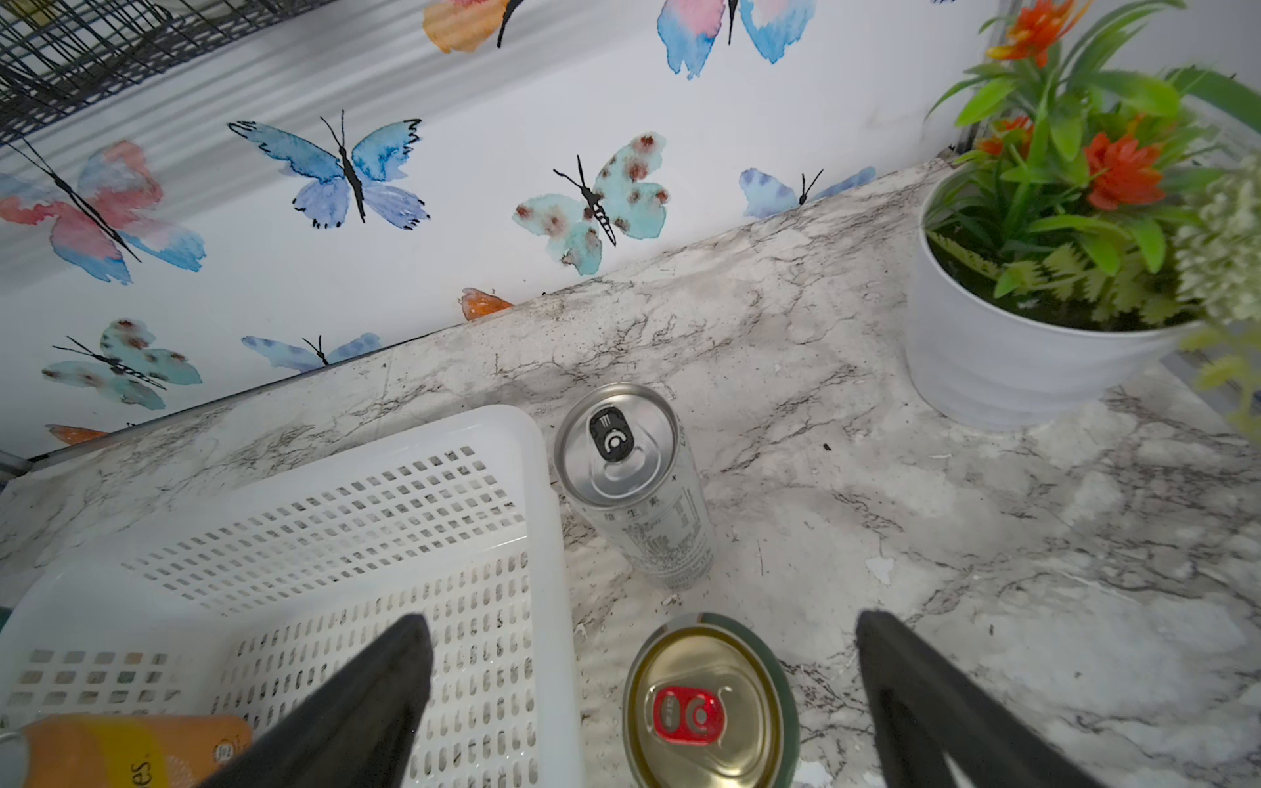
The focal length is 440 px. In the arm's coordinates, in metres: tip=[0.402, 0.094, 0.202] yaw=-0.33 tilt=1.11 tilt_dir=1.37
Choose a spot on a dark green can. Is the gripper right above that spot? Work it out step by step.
Dark green can: at (703, 708)
Where the gripper would land: (690, 682)
Gap right in the image ≈ 0.004 m
Gap up in the image ≈ -0.007 m
Image right, in the arm's axes = (cos(yaw), sin(yaw)) = (cos(-0.33), sin(-0.33)) = (0.946, -0.324)
Image up, in the arm's axes = (-sin(yaw), cos(yaw)) = (0.324, 0.946)
Move = gap right × image right + gap up × image up = 0.004 × (0.946, -0.324) + (-0.007) × (0.324, 0.946) = (0.002, -0.008) m
Goal = tip + move = (0.402, 0.094) + (0.002, -0.008) = (0.404, 0.086) m
Length of the move = √(0.002² + (-0.008)²) = 0.008 m
Lined up (within 0.02 m)? 0.008 < 0.02, so yes
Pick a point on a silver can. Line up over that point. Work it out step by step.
Silver can: at (628, 469)
Where the gripper would land: (690, 682)
Gap right in the image ≈ -0.016 m
Gap up in the image ≈ 0.065 m
Image right, in the arm's axes = (cos(yaw), sin(yaw)) = (cos(-0.33), sin(-0.33)) = (0.946, -0.324)
Image up, in the arm's axes = (-sin(yaw), cos(yaw)) = (0.324, 0.946)
Move = gap right × image right + gap up × image up = -0.016 × (0.946, -0.324) + 0.065 × (0.324, 0.946) = (0.006, 0.067) m
Goal = tip + move = (0.402, 0.094) + (0.006, 0.067) = (0.408, 0.161) m
Length of the move = √(0.006² + 0.067²) = 0.067 m
Lined up before the move (within 0.02 m)? 0.067 ≥ 0.02, so no
